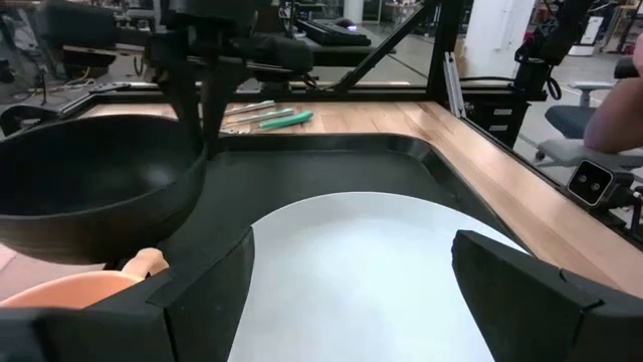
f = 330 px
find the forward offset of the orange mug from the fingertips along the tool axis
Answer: approximately 3.1 cm
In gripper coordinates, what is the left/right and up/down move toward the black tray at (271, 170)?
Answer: left by 8.5 cm, down by 8.2 cm
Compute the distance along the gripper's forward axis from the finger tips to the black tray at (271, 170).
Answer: approximately 34.1 cm
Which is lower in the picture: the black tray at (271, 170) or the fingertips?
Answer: the fingertips
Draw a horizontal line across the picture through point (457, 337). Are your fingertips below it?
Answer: no
